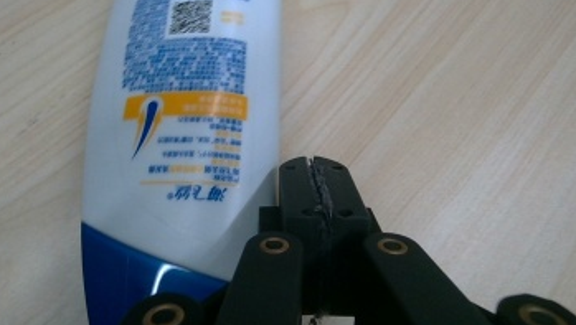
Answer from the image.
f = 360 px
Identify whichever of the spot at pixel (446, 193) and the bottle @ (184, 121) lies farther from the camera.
The spot at pixel (446, 193)

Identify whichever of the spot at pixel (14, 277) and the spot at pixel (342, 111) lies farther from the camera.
The spot at pixel (342, 111)

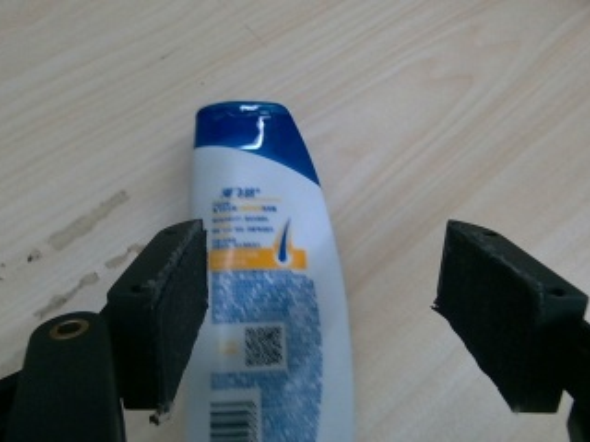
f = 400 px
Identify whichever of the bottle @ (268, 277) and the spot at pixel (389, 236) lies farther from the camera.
The spot at pixel (389, 236)

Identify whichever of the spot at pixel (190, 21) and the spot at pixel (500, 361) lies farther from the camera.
The spot at pixel (190, 21)

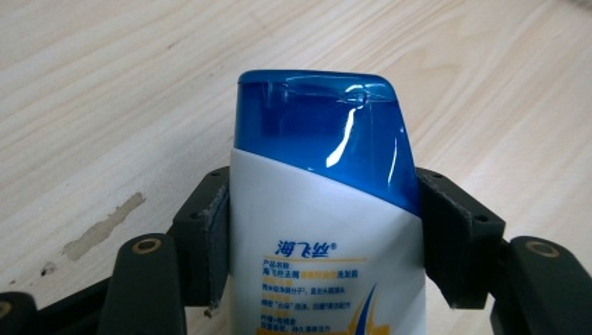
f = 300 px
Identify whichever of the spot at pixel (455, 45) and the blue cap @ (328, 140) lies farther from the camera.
The spot at pixel (455, 45)

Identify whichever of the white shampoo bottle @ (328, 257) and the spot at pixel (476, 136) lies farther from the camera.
The spot at pixel (476, 136)

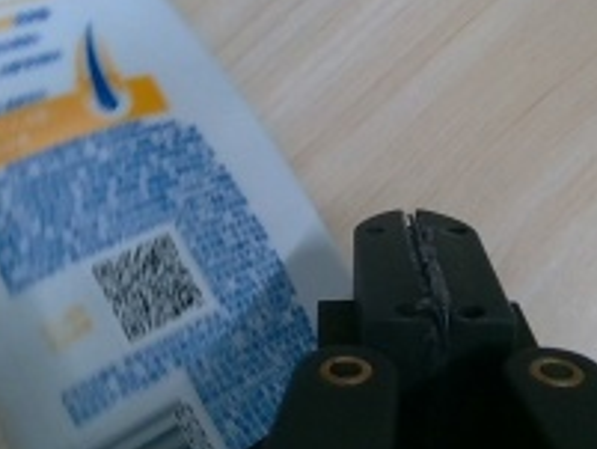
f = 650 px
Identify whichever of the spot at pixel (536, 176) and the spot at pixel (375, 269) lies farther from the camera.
The spot at pixel (536, 176)

